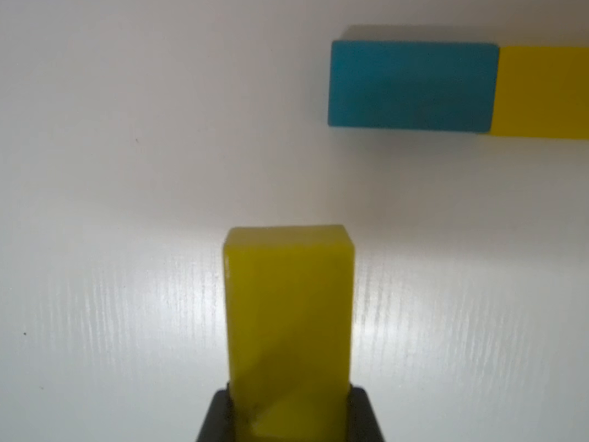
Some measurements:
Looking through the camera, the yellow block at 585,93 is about 5.4 inches away.
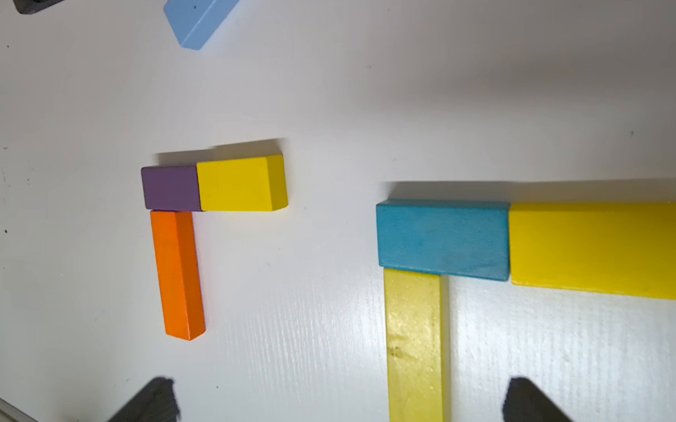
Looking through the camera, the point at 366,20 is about 7.1 inches away.
